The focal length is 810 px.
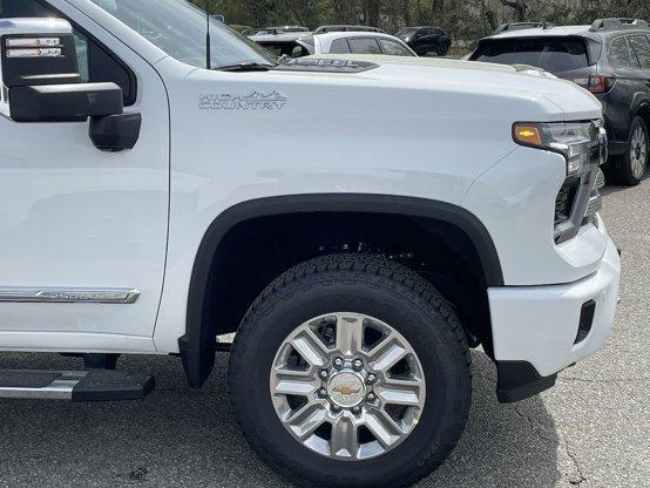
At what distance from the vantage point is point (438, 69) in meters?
3.27

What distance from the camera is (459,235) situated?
2.96 metres

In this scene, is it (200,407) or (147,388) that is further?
(200,407)

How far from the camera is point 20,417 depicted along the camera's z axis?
12.5 feet

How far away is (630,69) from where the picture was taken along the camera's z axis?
9.12 metres

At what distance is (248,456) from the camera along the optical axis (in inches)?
135

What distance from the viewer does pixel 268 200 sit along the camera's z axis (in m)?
2.85

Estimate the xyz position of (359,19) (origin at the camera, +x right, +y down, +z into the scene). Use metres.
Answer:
(1.64, -10.67, 38.38)

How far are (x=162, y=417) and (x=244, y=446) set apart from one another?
1.70 ft

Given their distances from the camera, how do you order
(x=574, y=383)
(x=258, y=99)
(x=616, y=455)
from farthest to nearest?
(x=574, y=383) > (x=616, y=455) > (x=258, y=99)

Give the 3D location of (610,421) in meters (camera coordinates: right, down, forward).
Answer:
(1.30, 0.81, 3.71)

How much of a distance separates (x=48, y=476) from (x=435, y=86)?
2164mm

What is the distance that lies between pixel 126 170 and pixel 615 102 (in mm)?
7117

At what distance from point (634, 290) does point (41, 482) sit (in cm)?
407

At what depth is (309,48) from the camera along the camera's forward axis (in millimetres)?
10469

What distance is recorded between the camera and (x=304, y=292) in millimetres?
2929

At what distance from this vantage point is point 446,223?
115 inches

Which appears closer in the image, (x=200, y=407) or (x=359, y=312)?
(x=359, y=312)

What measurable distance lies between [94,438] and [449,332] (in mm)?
1722

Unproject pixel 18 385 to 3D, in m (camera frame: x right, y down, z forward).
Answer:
(-1.17, 0.54, 3.06)

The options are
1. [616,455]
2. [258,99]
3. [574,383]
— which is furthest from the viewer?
[574,383]

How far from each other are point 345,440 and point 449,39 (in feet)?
98.7
